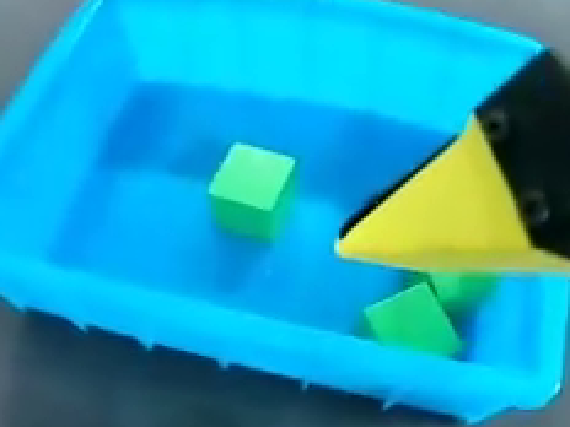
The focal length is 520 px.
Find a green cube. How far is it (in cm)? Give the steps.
Pixel: (251, 185)
Edge pixels: (213, 182), (287, 201)
Size in the image = √((287 - 213)² + (201 - 182)²) = 76 px
Physical size ≈ 3.2 cm
Distance from the camera = focal length · physical size / size in the image = 520 · 3.2 / 76 = 21.9 cm
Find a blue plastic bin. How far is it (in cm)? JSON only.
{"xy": [77, 209], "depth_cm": 24.3}
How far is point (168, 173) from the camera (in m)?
0.253
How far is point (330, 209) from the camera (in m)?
0.243
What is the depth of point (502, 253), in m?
0.060
